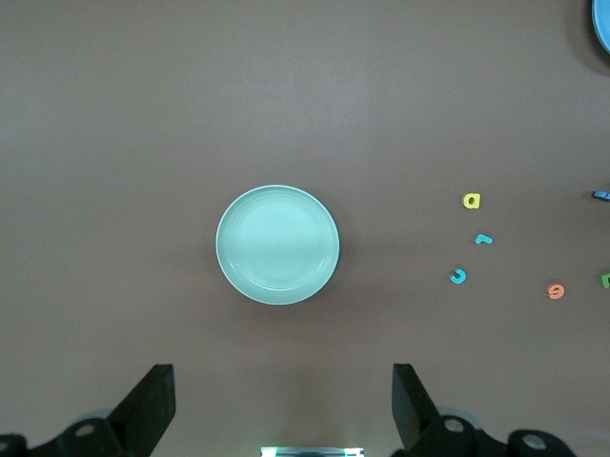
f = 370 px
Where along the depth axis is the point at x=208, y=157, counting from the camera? about 59.1 cm
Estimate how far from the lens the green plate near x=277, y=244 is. about 61.2 cm
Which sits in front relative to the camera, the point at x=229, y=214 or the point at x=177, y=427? the point at x=229, y=214
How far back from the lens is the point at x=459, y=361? about 64.9 cm
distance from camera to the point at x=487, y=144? about 57.7 cm
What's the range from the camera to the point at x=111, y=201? about 60.9 cm
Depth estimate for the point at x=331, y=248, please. about 59.9 cm
